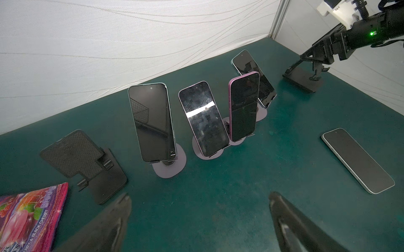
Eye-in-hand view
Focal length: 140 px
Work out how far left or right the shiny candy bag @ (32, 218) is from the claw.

314 millimetres left, more or less.

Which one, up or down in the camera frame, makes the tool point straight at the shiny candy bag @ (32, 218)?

Down from the camera's view.

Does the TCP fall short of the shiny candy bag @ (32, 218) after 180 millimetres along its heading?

nope

